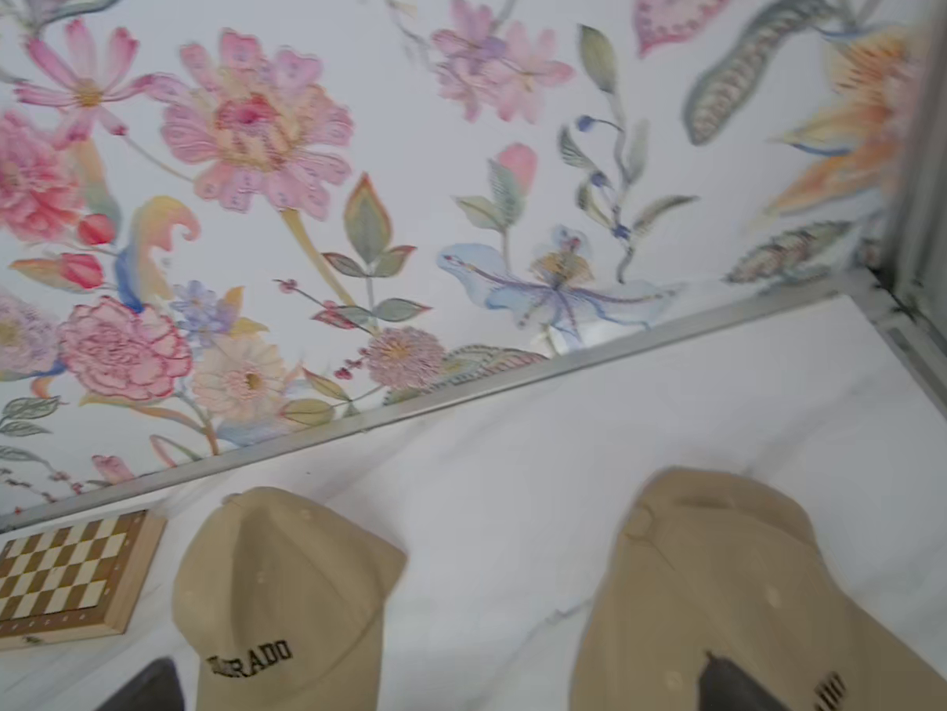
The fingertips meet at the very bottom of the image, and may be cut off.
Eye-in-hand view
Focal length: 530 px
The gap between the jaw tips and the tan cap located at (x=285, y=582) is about 34cm.
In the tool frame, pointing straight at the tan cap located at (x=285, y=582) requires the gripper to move down.
